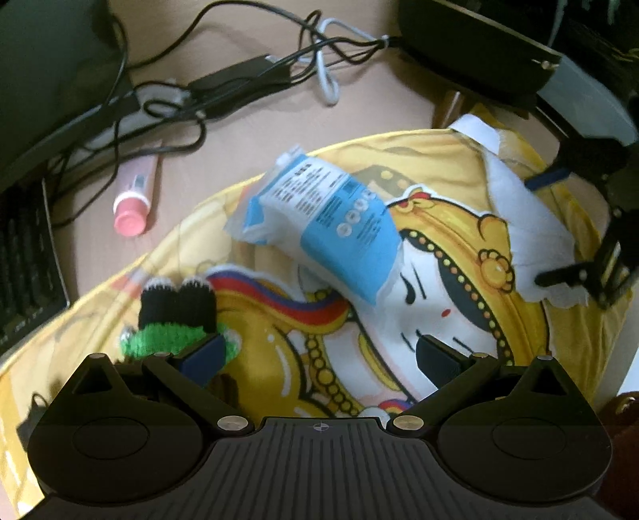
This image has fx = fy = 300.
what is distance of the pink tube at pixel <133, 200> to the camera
7.9 inches.
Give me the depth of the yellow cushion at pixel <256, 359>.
Around 7.1 inches.
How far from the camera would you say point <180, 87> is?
Approximately 10.0 inches.
